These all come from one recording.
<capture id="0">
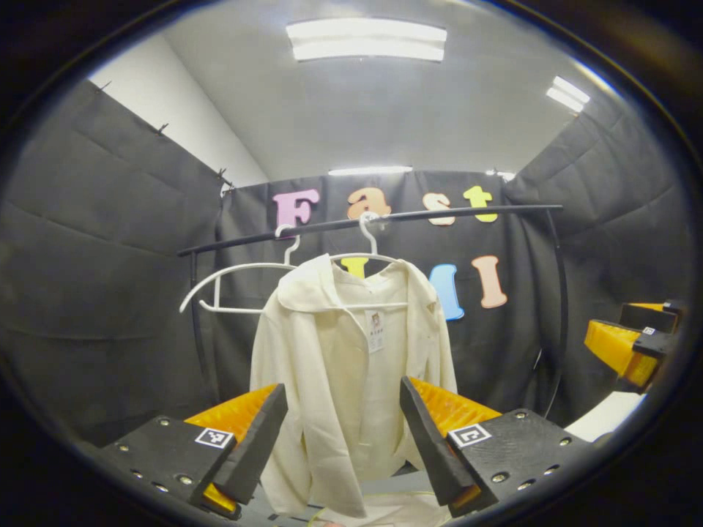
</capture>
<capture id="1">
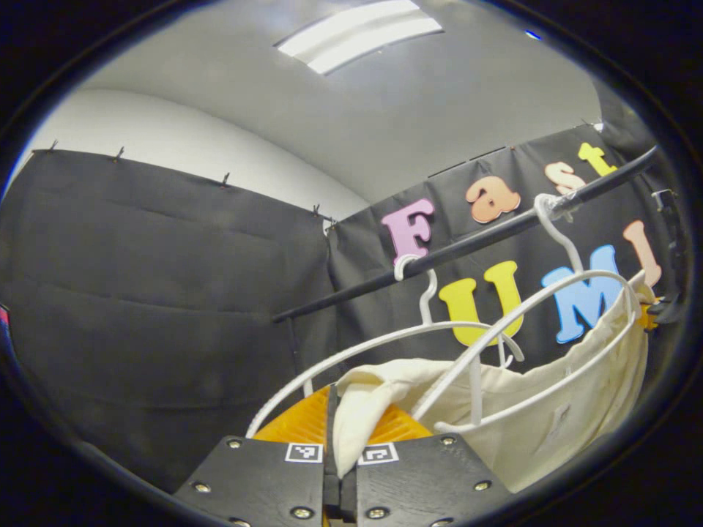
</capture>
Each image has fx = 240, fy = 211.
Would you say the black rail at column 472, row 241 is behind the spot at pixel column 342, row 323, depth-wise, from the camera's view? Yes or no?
no

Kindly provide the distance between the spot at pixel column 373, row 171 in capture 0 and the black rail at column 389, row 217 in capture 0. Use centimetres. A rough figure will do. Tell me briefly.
101 centimeters or so.

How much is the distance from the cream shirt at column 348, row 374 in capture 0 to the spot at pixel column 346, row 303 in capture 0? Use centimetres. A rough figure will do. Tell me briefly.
Straight line: 13 centimeters.

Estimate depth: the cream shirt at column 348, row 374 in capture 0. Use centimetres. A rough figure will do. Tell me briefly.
Roughly 31 centimeters from the viewpoint.

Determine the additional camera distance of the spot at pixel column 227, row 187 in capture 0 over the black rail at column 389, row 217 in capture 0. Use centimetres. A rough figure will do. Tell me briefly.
Around 86 centimeters, I think.

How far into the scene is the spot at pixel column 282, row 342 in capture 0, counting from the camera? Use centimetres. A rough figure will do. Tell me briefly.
That's 28 centimeters.

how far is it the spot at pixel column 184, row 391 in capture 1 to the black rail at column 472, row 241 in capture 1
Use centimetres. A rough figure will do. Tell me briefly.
Just about 83 centimeters.

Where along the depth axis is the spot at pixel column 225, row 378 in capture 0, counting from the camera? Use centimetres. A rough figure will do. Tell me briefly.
Its depth is about 90 centimeters.

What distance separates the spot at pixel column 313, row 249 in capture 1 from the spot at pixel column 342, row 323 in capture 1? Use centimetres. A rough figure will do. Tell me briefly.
46 centimeters or so.

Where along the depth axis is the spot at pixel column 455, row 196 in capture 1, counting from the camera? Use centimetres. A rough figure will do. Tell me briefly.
96 centimeters from the camera.

